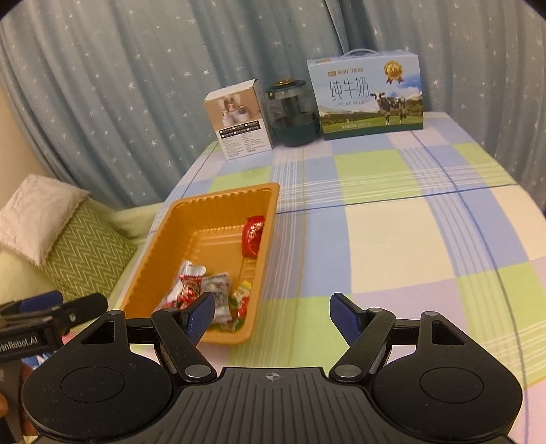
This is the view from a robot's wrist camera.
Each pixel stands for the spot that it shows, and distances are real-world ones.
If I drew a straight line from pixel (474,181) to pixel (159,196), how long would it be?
About 124.9 centimeters.
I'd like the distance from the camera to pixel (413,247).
About 32.7 centimeters from the camera.
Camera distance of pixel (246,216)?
It's about 45.2 centimeters away.
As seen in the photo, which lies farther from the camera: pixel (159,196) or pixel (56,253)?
Pixel (159,196), by depth.
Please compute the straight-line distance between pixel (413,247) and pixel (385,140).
It's about 33.6 centimeters.
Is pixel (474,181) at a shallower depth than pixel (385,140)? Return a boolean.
True
